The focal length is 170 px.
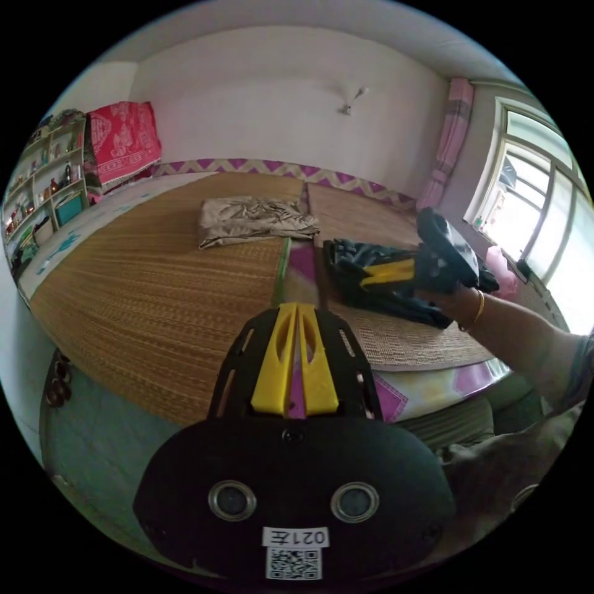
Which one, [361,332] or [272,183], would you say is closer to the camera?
[361,332]

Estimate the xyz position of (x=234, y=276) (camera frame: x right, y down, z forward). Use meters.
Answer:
(-0.152, -0.061, 0.384)

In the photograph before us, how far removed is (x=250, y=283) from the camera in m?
0.38

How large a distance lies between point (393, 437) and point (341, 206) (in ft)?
4.18

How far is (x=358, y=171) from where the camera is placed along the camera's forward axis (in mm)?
1631

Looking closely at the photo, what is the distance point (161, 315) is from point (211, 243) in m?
0.25

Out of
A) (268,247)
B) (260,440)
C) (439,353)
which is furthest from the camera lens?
(268,247)

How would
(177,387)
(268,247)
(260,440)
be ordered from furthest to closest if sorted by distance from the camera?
(268,247)
(177,387)
(260,440)

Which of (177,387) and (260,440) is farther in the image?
(177,387)

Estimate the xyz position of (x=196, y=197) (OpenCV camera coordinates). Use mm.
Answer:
(-614, -625, 810)

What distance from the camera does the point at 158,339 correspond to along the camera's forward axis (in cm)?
24.3

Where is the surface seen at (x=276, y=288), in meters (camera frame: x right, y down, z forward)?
(-0.052, -0.032, 0.382)

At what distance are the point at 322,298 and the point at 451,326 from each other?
0.44 metres

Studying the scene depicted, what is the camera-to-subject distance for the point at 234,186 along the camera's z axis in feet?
3.47

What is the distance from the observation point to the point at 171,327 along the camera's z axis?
0.869ft

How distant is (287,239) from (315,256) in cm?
10.7

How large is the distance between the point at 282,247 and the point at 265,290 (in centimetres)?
19.0

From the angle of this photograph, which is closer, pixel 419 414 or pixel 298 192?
pixel 419 414

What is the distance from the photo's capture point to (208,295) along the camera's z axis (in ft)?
1.09

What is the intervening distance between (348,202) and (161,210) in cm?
129.8

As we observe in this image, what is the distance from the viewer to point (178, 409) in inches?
7.14

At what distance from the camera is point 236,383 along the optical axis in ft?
0.23

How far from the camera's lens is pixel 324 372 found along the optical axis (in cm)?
7.5
